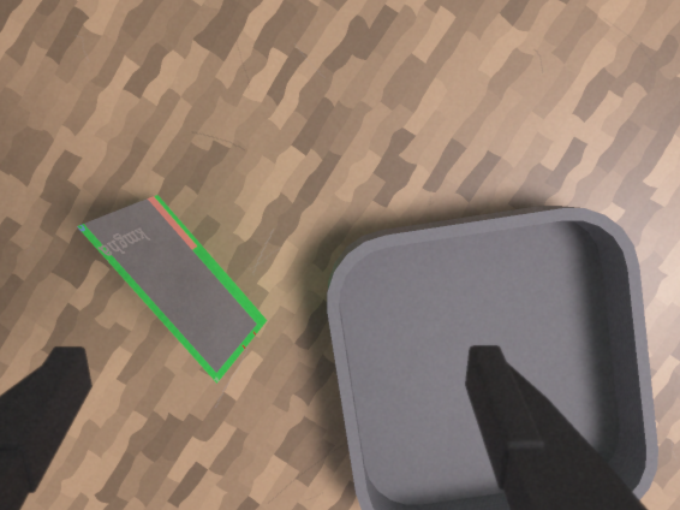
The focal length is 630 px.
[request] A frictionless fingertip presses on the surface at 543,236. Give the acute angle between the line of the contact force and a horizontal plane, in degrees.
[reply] 90°.
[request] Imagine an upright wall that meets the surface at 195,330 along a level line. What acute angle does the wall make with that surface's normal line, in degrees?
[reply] 75°.
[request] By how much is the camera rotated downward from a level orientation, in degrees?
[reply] 83°.
